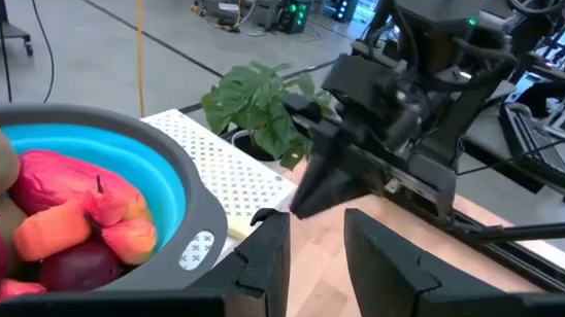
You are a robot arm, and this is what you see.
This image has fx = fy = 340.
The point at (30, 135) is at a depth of 1 foot.
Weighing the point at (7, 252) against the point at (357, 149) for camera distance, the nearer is the point at (7, 252).
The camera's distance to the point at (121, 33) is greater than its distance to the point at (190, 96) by 2 feet.
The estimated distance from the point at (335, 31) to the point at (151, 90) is 12 feet.
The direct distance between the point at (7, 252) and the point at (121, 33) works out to 12 feet.
